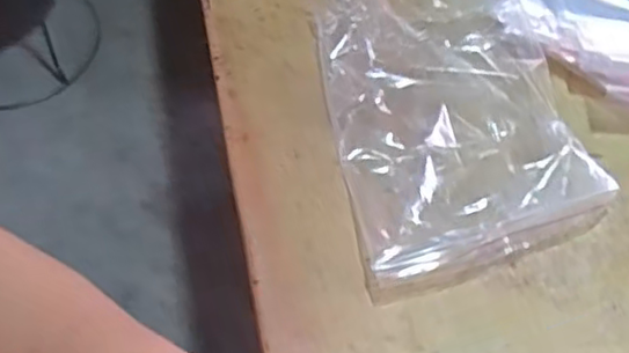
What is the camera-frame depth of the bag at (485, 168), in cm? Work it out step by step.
Opposite edges: (379, 0), (447, 282)
Real span across the line of sight ≈ 16.4 cm
Apparent span = sqrt((447 - 379)^2 + (282 - 0)^2) = 290 px
Focal length ≈ 760 px
Depth = focal length * real span / apparent span = 760 * 16.4 / 290 = 43.0 cm
